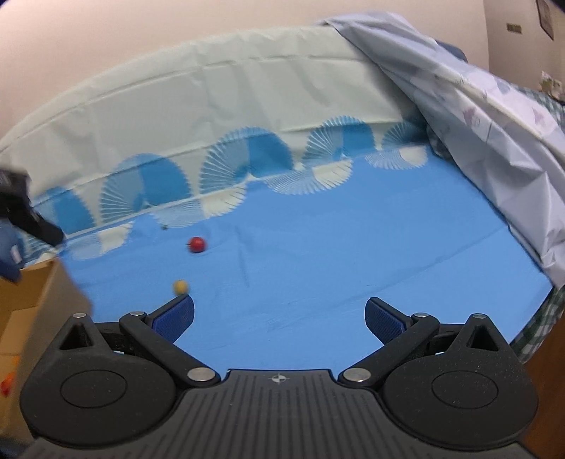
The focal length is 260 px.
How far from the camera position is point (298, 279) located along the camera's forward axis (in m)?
0.428

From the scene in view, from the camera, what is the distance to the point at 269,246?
1.648ft

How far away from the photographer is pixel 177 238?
56.6 centimetres

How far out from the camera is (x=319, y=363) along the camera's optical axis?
305 millimetres

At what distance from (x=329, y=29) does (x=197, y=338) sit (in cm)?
88.0

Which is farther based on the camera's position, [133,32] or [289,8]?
[289,8]

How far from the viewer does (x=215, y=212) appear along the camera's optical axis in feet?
2.046

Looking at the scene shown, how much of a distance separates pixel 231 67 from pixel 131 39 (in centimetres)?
37.4

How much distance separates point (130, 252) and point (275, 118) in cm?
51.0

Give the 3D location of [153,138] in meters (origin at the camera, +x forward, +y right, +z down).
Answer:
(0.604, -0.332, -0.256)

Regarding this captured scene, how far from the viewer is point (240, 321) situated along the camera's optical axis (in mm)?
377

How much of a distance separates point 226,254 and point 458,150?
2.345 ft

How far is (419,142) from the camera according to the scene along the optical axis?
796 millimetres

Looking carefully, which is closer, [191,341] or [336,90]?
[191,341]

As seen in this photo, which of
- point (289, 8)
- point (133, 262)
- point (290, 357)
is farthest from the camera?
point (289, 8)

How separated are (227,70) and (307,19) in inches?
15.78

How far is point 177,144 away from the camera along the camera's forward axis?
2.071 feet

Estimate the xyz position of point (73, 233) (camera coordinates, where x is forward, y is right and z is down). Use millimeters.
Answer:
(606, -606, -6)

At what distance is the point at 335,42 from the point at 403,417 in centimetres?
88.4

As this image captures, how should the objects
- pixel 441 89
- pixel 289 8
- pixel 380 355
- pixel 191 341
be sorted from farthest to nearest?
pixel 289 8, pixel 441 89, pixel 191 341, pixel 380 355

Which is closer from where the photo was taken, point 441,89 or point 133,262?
point 133,262

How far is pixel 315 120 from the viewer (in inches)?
27.95

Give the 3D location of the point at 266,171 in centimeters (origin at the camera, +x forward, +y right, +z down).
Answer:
(72.7, -3.7, -18.1)
